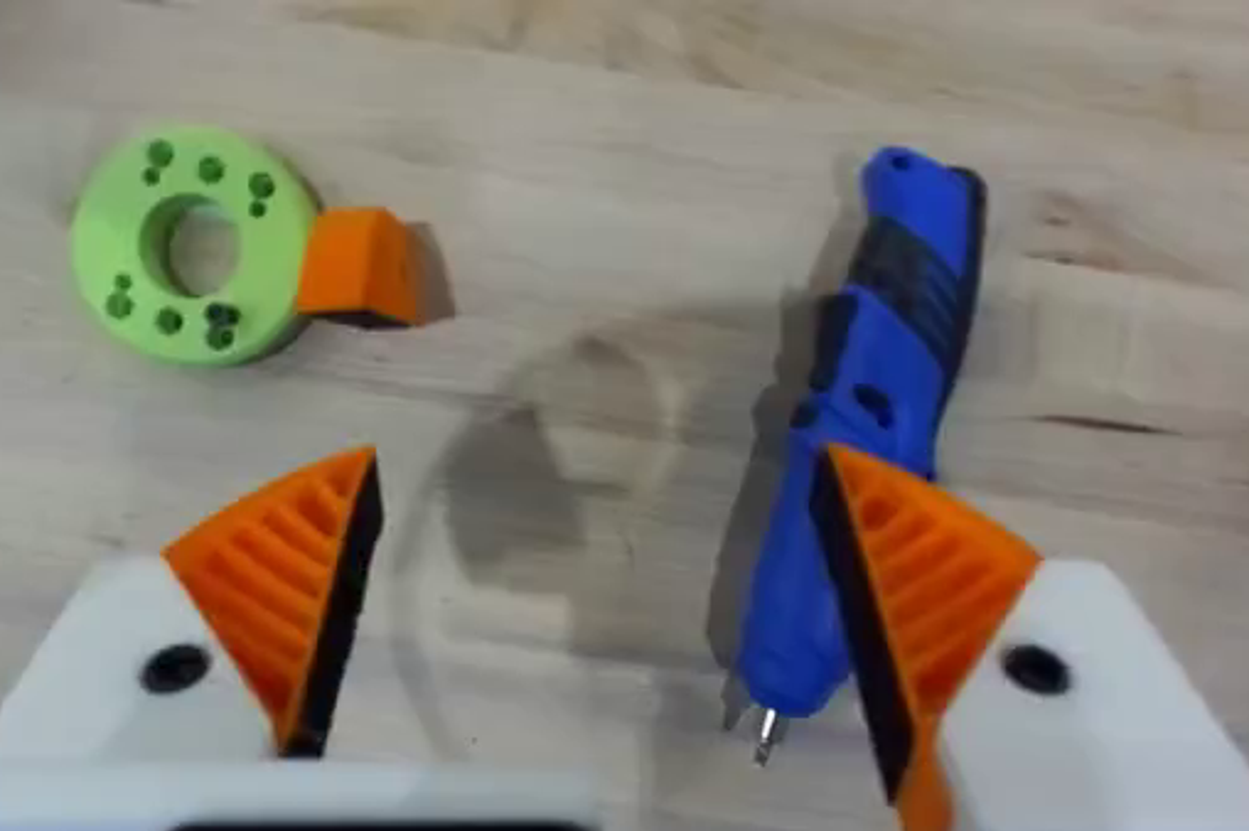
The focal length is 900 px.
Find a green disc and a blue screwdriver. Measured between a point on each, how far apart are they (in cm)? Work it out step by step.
Green disc: pixel (175, 170), depth: about 32.2 cm
Blue screwdriver: pixel (898, 315), depth: about 30.6 cm
Offset in the image plane: about 25.9 cm
Depth offset = 32.2 - 30.6 = 1.6 cm
Distance = sqrt(offset in the image plane^2 + depth offset^2) = sqrt(25.9^2 + 1.6^2) = 25.9 cm
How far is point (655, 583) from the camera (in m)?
0.35
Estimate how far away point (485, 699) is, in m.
0.35
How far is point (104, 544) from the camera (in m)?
0.35
